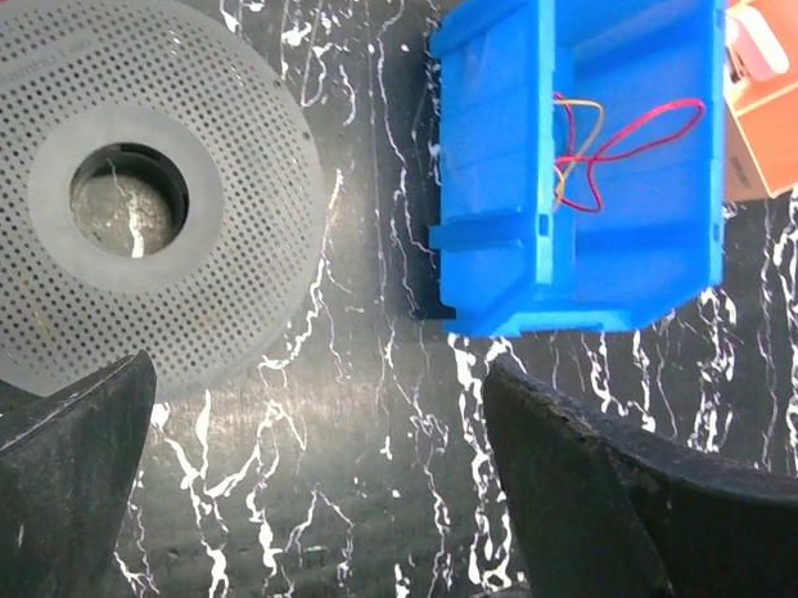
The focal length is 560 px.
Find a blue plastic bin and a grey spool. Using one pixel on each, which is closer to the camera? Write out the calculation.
Blue plastic bin: at (607, 41), depth ~ 41.5 cm
Grey spool: at (89, 71), depth ~ 25.3 cm
Comparison: 25.3 < 41.5
Closer: grey spool
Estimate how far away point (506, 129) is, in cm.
32.9
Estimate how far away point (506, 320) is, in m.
0.34
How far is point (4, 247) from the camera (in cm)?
24.3
